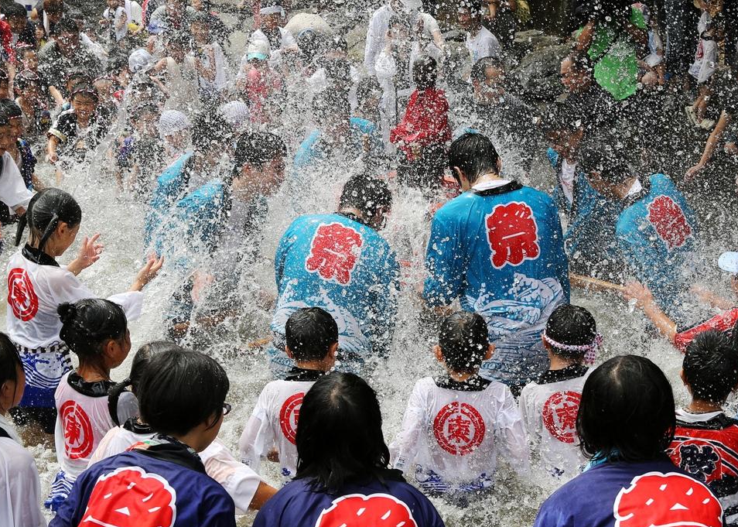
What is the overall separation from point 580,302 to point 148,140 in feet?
13.0

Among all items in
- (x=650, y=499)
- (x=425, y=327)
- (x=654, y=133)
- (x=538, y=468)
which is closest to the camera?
(x=650, y=499)

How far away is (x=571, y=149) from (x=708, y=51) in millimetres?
4156

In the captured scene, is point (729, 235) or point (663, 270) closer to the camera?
point (663, 270)

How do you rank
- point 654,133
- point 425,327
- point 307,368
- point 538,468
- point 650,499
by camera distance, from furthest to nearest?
1. point 654,133
2. point 425,327
3. point 538,468
4. point 307,368
5. point 650,499

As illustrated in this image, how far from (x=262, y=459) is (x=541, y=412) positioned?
1219 millimetres

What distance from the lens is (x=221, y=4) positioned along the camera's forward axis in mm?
16968

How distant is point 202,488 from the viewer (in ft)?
9.78

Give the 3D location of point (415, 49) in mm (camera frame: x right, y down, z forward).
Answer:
(501, -2296, 11171)

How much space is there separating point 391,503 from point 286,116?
28.4 ft

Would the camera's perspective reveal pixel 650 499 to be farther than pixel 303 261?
No

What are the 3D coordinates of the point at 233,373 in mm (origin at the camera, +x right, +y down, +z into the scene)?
(-861, 701, 6517)

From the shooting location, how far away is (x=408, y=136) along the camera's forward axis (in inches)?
368

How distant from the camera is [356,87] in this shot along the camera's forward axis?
1107 centimetres

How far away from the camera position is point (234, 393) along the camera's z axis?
6.29 m

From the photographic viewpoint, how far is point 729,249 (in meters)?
8.06

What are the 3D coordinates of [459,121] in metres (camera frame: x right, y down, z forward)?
(0.95, -1.46, 10.72)

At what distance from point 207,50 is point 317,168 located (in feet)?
12.5

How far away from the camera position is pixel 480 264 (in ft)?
16.3

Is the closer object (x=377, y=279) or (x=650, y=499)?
(x=650, y=499)

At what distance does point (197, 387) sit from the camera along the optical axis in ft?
10.2

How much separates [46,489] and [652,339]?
3808mm

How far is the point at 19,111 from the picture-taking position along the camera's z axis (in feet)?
22.9
